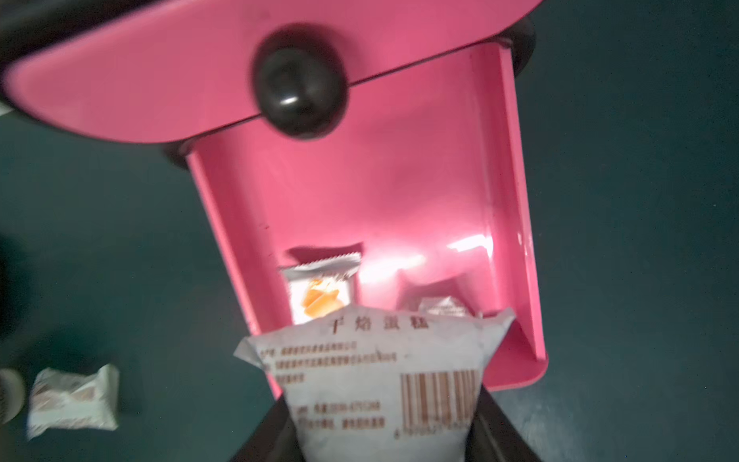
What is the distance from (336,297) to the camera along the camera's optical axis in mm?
174

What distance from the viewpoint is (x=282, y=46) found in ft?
0.27

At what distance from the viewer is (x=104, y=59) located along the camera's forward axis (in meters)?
0.08

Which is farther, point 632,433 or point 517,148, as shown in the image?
point 632,433

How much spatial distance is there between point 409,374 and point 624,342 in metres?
0.23

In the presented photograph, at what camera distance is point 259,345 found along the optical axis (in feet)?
0.26

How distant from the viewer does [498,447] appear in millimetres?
59

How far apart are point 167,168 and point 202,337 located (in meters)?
0.17

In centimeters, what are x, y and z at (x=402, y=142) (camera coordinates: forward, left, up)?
(16.2, -2.1, 5.1)

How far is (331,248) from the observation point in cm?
18.1

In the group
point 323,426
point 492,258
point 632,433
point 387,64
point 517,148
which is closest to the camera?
point 323,426

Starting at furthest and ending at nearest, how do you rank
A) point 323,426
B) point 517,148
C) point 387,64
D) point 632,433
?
1. point 632,433
2. point 517,148
3. point 387,64
4. point 323,426

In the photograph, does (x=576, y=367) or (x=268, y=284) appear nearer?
(x=268, y=284)

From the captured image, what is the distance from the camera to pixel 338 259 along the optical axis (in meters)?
0.18

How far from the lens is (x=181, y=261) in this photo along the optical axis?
0.27 m

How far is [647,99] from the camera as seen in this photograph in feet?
0.69

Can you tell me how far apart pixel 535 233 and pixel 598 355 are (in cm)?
9.6

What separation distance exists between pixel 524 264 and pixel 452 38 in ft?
0.38

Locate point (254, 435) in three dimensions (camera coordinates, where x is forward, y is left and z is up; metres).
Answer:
(0.072, 0.030, -0.050)

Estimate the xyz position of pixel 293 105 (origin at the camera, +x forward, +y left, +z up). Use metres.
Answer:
(0.082, 0.023, 0.036)

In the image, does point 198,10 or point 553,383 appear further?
point 553,383

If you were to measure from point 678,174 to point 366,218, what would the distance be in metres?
0.25

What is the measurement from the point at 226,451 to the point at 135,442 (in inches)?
3.79
